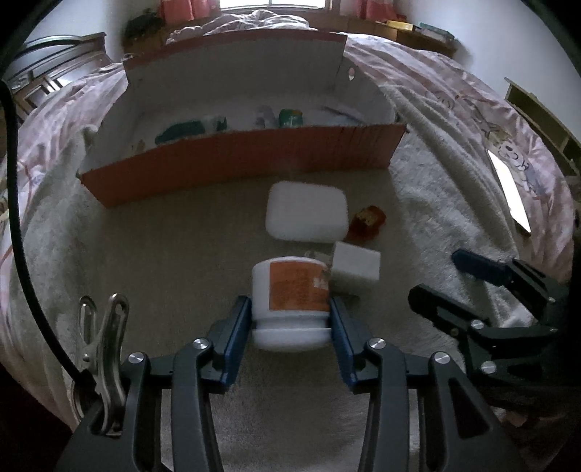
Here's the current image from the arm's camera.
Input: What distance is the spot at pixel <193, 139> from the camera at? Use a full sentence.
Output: The z-distance from the camera to the spot at pixel <193, 139> is 12.4 cm.
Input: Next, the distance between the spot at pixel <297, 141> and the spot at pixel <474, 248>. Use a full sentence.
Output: As the crow flies, the spot at pixel <297, 141> to the spot at pixel <474, 248> is 18.9 cm.
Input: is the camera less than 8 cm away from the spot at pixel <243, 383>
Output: no
